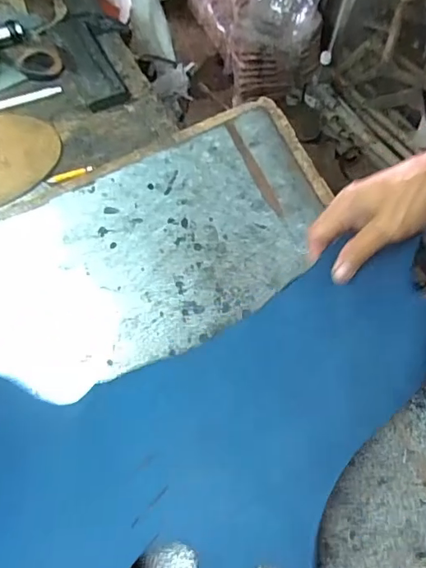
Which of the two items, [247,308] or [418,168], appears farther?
[247,308]

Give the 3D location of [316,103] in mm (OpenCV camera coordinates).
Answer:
(363, -582, 1750)

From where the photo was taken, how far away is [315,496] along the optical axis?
37.3cm

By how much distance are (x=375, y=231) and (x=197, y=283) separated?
0.204m

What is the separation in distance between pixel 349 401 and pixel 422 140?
152.7 centimetres

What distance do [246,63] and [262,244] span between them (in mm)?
1365

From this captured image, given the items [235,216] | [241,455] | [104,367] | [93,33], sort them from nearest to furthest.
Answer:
[241,455] < [104,367] < [235,216] < [93,33]

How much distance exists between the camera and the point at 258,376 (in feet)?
1.370

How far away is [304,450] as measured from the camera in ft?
1.282

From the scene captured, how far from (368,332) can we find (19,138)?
1.648 feet

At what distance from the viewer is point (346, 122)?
5.862ft

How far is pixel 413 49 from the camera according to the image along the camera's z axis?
1741mm

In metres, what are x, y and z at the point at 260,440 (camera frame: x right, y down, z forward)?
(0.041, 0.135, 0.395)

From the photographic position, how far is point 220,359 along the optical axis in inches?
16.71

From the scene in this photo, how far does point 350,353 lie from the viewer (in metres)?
0.423

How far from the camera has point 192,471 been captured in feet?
1.263

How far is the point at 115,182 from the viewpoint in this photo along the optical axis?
23.80 inches

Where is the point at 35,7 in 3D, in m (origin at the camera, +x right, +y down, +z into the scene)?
(-0.248, -0.385, 0.828)

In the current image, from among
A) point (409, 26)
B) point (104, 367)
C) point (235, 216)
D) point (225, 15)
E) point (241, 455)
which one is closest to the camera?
point (241, 455)

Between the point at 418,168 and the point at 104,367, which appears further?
the point at 104,367

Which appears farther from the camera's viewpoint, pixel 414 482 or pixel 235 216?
pixel 235 216

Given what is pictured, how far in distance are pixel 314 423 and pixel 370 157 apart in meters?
1.520

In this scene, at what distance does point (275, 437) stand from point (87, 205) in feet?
1.149
